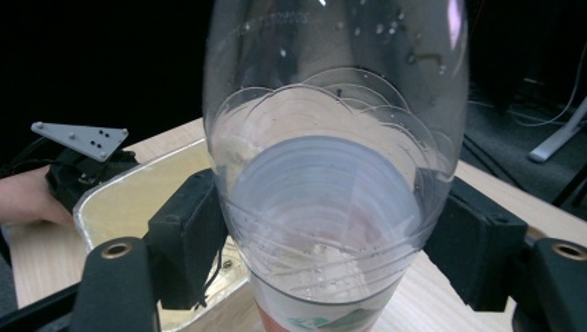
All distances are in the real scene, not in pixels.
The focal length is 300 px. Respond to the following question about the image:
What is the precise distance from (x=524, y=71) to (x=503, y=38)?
0.722 feet

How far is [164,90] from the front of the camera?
2.493ft

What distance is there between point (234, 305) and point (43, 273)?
0.992 feet

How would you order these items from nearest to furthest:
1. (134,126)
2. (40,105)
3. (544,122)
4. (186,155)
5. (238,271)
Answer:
(186,155) < (238,271) < (40,105) < (134,126) < (544,122)

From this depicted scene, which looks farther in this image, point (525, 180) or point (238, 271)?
point (525, 180)

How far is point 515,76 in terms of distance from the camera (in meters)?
1.572

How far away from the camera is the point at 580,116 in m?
1.461

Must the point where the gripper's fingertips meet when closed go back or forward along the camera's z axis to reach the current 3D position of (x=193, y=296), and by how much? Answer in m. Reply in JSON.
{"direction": "back", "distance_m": 0.041}

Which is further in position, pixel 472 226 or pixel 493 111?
pixel 493 111

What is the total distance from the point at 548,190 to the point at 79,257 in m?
1.621

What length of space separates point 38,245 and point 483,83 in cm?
212.3

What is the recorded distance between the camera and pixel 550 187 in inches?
50.42

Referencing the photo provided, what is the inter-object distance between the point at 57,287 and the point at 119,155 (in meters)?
0.171

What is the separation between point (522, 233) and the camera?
0.067 metres

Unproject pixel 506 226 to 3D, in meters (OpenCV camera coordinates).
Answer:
(0.048, 0.014, 0.067)

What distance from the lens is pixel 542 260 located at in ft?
0.195

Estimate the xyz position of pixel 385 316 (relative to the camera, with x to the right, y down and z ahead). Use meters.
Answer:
(0.097, 0.158, 0.314)

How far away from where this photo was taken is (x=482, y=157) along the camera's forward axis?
1439 mm

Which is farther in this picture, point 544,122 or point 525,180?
point 544,122

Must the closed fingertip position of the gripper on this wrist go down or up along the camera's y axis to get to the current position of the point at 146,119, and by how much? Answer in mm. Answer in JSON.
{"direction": "up", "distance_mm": 123}

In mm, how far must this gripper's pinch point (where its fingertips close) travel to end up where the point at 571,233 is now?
459

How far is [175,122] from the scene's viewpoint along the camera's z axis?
0.818 meters

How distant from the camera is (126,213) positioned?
11.15 inches

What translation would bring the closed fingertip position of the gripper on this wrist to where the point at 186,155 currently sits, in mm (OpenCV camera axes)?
(-117, -17, 191)

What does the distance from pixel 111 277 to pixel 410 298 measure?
13.45 inches

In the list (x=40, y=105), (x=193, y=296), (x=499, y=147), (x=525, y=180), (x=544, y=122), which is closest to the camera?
(x=193, y=296)

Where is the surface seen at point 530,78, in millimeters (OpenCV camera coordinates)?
(1462, -538, 1834)
